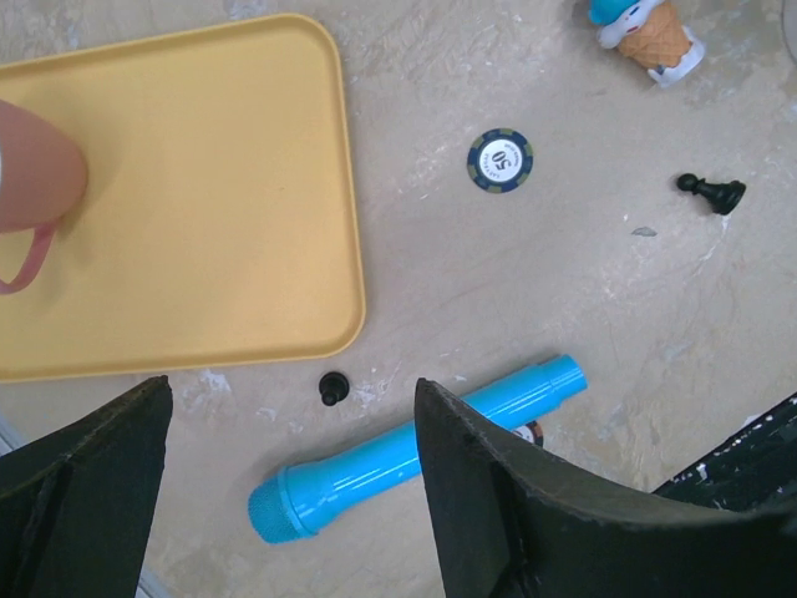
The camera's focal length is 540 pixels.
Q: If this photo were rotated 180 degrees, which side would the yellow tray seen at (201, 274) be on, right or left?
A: right
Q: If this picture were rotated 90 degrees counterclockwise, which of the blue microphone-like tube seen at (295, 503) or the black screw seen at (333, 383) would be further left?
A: the black screw
